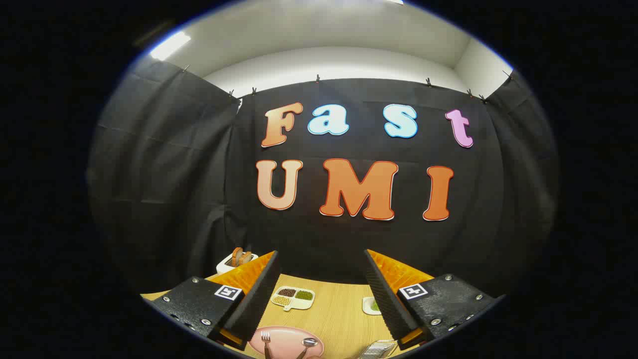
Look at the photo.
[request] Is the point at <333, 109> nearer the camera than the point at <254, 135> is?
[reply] yes
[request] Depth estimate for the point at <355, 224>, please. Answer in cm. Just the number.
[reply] 74.0
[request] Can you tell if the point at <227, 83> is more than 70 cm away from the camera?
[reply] yes
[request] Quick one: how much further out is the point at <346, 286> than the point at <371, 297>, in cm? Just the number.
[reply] 12.1
